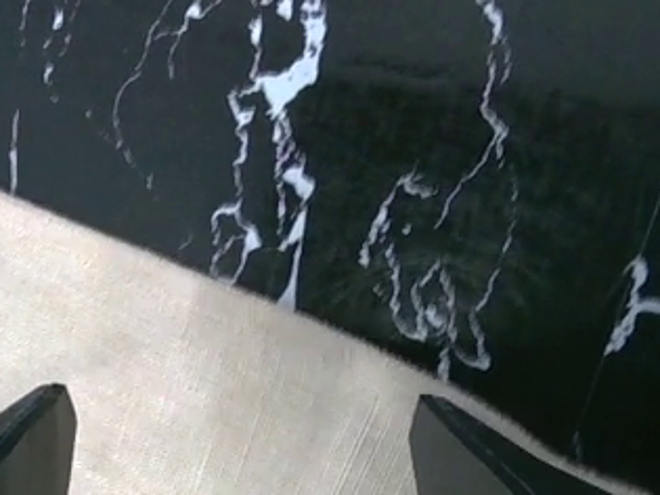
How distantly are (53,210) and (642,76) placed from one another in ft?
0.456

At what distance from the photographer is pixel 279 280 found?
0.173 meters

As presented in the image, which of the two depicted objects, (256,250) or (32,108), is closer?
(256,250)

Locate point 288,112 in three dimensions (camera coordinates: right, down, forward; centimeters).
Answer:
(-0.9, -2.8, 17.2)

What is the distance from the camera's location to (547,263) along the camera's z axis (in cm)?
14.7

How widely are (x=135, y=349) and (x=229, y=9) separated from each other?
3.17 inches

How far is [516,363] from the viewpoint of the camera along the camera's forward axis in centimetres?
14.9

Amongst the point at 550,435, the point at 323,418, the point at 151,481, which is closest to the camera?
the point at 550,435

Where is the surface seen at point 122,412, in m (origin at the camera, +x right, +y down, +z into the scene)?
(-0.051, 0.040, 0.195)

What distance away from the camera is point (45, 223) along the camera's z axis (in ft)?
0.680

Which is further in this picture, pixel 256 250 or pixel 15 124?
pixel 15 124

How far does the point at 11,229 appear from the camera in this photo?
0.214m

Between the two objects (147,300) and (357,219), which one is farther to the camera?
(147,300)

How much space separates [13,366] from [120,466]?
0.146ft

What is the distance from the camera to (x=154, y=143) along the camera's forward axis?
0.623 ft

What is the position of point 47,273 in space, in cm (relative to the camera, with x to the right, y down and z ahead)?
(-7.3, 0.7, 20.7)

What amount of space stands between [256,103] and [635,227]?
0.080 m

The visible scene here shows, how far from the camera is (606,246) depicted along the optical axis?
0.468ft

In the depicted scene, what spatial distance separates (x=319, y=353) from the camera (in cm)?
16.8

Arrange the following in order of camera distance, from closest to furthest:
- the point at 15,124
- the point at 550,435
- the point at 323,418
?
the point at 550,435, the point at 323,418, the point at 15,124

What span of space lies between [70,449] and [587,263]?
0.097 metres

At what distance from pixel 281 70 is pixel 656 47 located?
71 mm

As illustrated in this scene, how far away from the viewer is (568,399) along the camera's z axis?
0.475 ft
